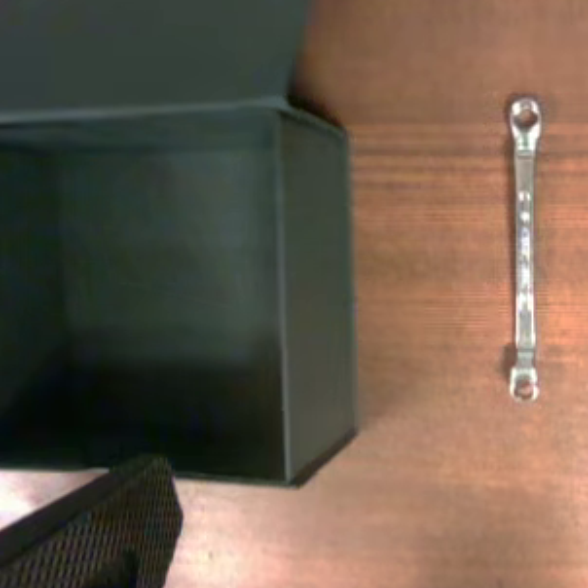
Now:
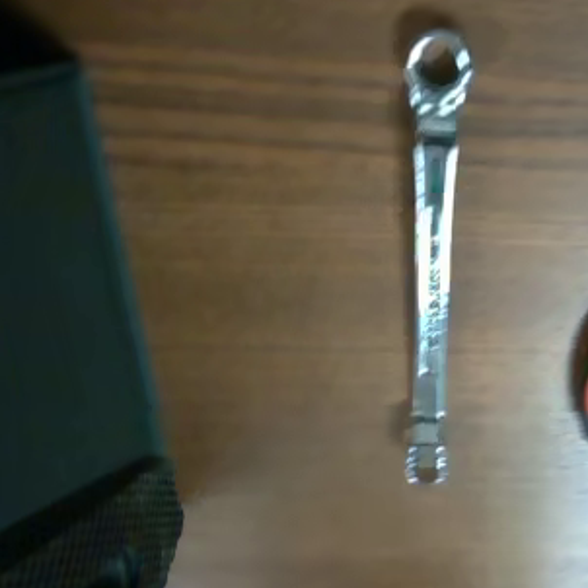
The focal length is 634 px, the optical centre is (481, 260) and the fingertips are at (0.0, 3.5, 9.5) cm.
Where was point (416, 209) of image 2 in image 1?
[516, 203]
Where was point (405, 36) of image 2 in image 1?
[508, 104]
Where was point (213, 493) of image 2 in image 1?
[383, 414]
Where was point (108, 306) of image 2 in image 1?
[340, 263]
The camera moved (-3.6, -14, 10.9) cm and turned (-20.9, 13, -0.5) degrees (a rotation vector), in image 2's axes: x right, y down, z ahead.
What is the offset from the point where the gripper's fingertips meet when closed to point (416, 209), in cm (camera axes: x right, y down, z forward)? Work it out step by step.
In image 1: (516, 203)
Lens distortion: small
With the camera's turn undone = (516, 203) rotated by (20.9, -13, 0.5) degrees = (367, -54)
Parallax in y = -54 − 209 = -263 px
Pixels from centre = -54 − 260 = -314 px
Depth = (focal length × move down − pixels from centre × move ahead) / parallax = (634 × (-14) − (-314) × 10.9) / (-263) = (-8876 − (-3422.6)) / (-263) = -5453.4 / (-263) = 20.7 cm
Right of the camera = (x − centre x) × depth / focal length = (416 − 481) × 20.7 / 634 = -2.1 cm
Down from the camera = (y − centre y) × depth / focal length = (209 − 260) × 20.7 / 634 = -1.7 cm
From the fingertips = (right, down, depth) − fingertips = (-2.1, -1.7, 20.7) − (0.0, 3.5, 9.5) = (-2.1, -5.2, 11.2) cm
Between the fingers? no
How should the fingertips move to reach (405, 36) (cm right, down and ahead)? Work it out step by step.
In image 1: (508, 104)
Lens distortion: small
With the camera's turn undone = (508, 104) rotated by (20.9, -13, 0.5) degrees = (355, -187)
Parallax in y = -187 − 36 = -223 px
Pixels from centre = -187 − 260 = -447 px
Depth = (focal length × move down − pixels from centre × move ahead) / parallax = (634 × (-14) − (-447) × 10.9) / (-223) = (-8876 − (-4872.3)) / (-223) = -4003.7 / (-223) = 18.0 cm
Right of the camera = (x − centre x) × depth / focal length = (405 − 481) × 18.0 / 634 = -2.2 cm
Down from the camera = (y − centre y) × depth / focal length = (36 − 260) × 18.0 / 634 = -6.4 cm
From the fingertips = (right, down, depth) − fingertips = (-2.2, -6.4, 18.0) − (0.0, 3.5, 9.5) = (-2.2, -9.9, 8.5) cm
Between the fingers? no
